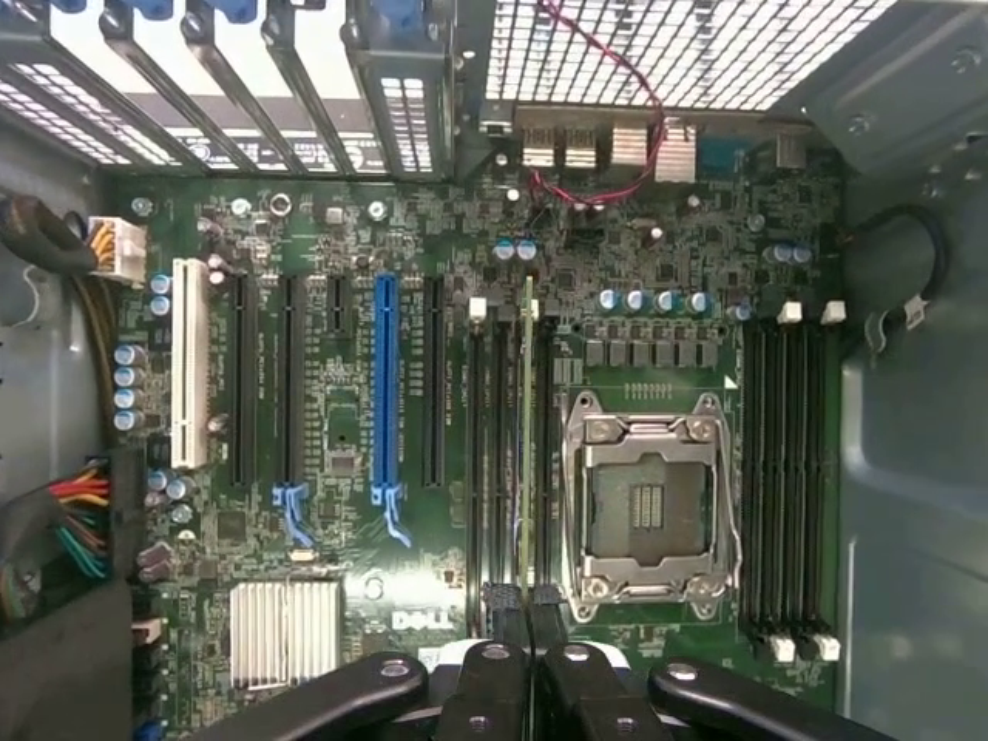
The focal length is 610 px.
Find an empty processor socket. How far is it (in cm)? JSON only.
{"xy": [649, 500], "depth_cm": 27.3}
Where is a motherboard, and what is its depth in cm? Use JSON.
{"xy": [357, 511], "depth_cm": 26.8}
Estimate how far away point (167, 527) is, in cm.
26.3
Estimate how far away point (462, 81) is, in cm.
21.3
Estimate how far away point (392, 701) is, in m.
0.084
